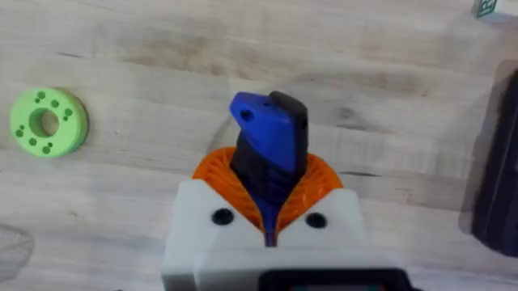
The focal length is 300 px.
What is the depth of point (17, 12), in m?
0.377
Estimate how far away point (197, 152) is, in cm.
39.4
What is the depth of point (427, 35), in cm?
38.3
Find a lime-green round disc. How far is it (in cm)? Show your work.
Position in the image: (42, 99)
Edge pixels: (10, 122), (87, 122)
Apparent size = 87 - 10 = 77 px
Physical size ≈ 9.2 cm
Distance = focal length · physical size / apparent size = 300 · 9.2 / 77 = 35.8 cm
